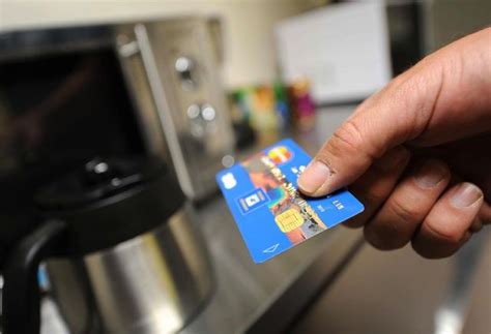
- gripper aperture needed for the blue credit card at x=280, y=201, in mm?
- About 77 mm across.
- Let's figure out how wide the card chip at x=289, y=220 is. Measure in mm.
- The card chip at x=289, y=220: about 11 mm.
